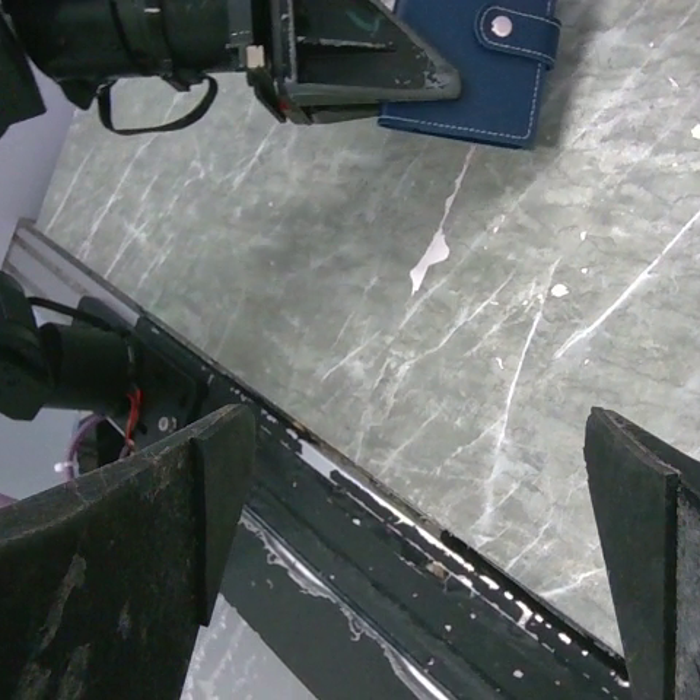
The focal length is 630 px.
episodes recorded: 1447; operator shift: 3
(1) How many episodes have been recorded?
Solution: 1447 episodes
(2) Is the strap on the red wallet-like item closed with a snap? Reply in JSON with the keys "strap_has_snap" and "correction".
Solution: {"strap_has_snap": true, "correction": "The wallet-like item is blue, not red."}
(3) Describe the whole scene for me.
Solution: A worn robot gripper's two dark jaws frame the bottom of the view, over a grey-green marble-patterned surface with white streaks and chipped spots. At the top, another dark gripper reaches toward a blue wallet-like item with pale stitching and a snap strap. A scuffed dark rail runs diagonally along the edge of the surface, with some black robot parts and wires at the left.
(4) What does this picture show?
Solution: It shows dark robot grippers at a marble-patterned tabletop, with one of them at a blue stitched item that looks like a wallet or small notebook.
(5) Q: how far are the fingertips from the card holder at (471,63)? Roughly is fine.
Solution: 226 mm.
